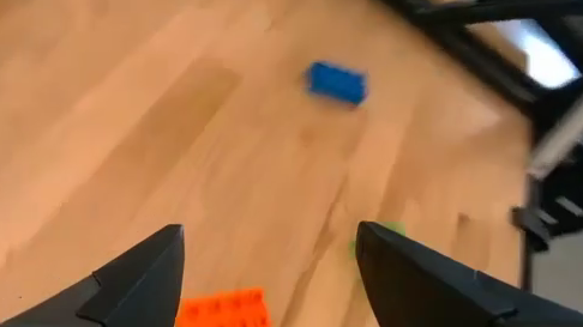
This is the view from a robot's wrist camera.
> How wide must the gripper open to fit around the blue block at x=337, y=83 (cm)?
around 3.3 cm
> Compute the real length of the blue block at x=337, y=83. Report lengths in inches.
around 2.6 in
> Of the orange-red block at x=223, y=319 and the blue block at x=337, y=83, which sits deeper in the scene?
the blue block
